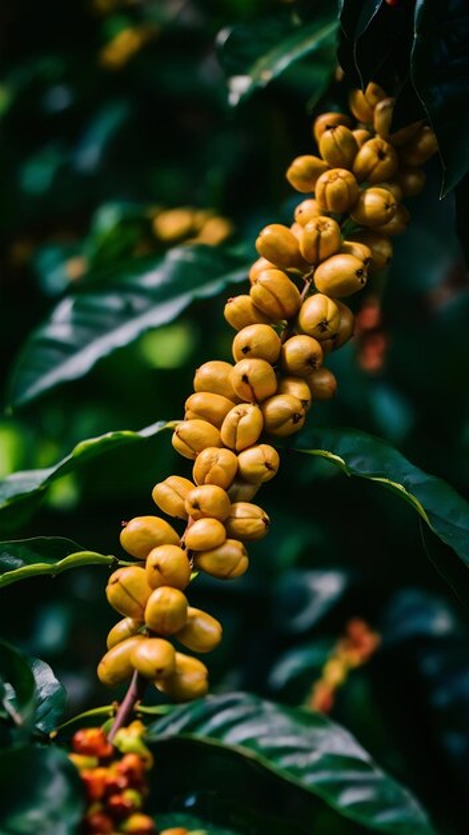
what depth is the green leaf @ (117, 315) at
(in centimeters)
51.1 cm
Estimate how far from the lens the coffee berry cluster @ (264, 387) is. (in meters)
0.383 m
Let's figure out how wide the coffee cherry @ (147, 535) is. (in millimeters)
10 mm
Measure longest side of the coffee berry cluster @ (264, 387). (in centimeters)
17.3 cm
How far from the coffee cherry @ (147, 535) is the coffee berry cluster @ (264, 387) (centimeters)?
5.2 cm
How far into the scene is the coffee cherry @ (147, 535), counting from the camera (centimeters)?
36.4 cm
